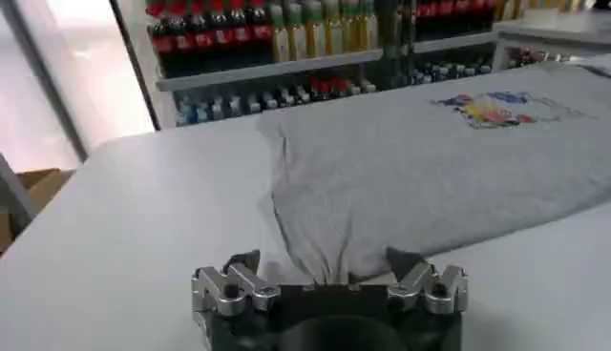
* **straight-line distance the T-shirt at <420, 172> to the spot at pixel <247, 130>:** 25.5 centimeters
* **viewer distance to the T-shirt at <420, 172>:** 32.3 centimeters
* **3D distance between the spot at pixel <150, 110> and the spot at pixel <233, 173>:** 92.0 centimeters
* **depth to the spot at pixel <344, 52>:** 125.8 centimeters
* **depth offset the spot at pixel <233, 173> relative to the spot at pixel <229, 215>:** 6.7 centimeters
* **camera range to the spot at pixel <279, 218>:** 27.9 centimeters
* **range the spot at pixel <229, 215> to the spot at pixel <344, 52>:** 113.0 centimeters
* **farther one between the spot at pixel <150, 110> and the spot at pixel <247, 130>:** the spot at pixel <150, 110>
